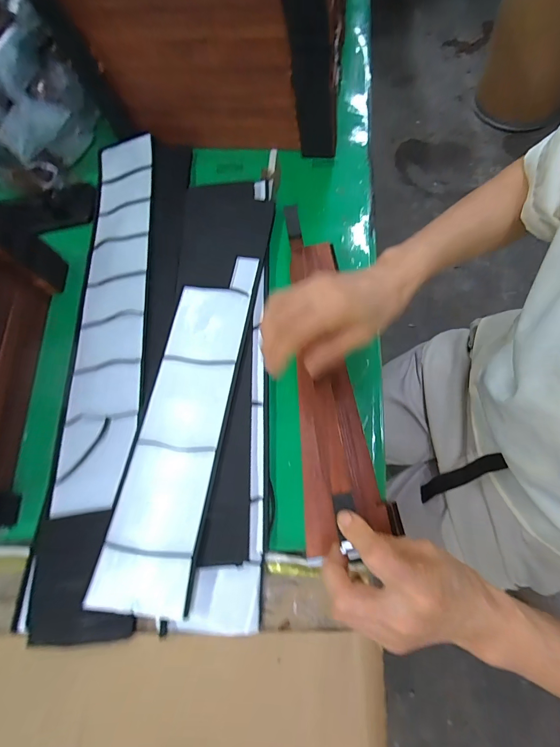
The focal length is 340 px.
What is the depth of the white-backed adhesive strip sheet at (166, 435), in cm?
36.2
